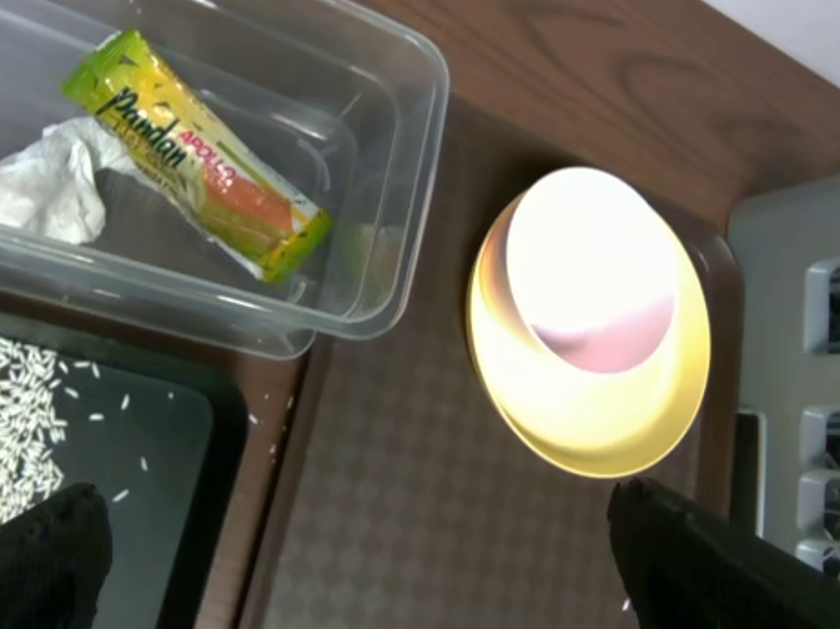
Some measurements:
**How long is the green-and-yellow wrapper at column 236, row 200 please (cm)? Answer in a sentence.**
The physical length of the green-and-yellow wrapper at column 236, row 200 comes to roughly 13.3 centimetres.

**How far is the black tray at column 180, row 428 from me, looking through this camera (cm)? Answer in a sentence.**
The black tray at column 180, row 428 sits 28.7 centimetres from the camera.

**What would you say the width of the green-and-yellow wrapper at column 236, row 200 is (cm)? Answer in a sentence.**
The width of the green-and-yellow wrapper at column 236, row 200 is 4.4 centimetres.

